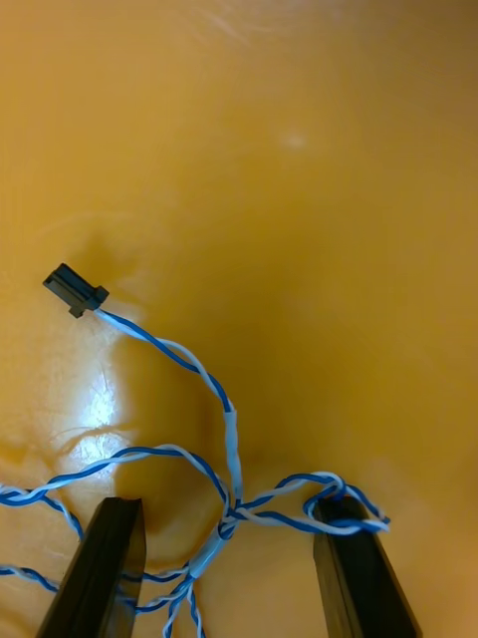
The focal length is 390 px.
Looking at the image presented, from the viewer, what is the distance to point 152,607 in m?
0.11

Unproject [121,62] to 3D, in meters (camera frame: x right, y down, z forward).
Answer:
(-0.022, -0.051, 0.078)

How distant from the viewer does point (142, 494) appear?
0.11 metres

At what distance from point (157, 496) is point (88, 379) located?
0.123ft

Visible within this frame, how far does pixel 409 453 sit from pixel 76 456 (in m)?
0.09

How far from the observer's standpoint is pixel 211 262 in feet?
0.29

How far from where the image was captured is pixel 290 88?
77 millimetres

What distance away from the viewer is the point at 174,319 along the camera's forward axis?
0.09 meters

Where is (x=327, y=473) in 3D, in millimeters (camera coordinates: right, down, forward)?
(25, 40, 101)

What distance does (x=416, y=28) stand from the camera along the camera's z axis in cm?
7.2

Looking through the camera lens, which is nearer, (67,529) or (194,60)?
(194,60)

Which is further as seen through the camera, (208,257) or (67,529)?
(67,529)

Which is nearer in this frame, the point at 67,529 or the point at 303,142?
the point at 303,142

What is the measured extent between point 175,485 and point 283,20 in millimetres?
109

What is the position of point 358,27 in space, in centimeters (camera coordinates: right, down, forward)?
(2.4, -5.5, 7.3)

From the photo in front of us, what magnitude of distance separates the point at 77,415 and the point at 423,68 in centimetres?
10.9

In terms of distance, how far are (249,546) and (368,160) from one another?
0.10 m

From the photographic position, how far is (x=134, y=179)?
0.276 ft

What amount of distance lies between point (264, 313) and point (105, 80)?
2.31 inches

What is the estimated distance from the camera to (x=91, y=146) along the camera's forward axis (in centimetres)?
8.3

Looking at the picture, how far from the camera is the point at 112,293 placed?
0.09 metres
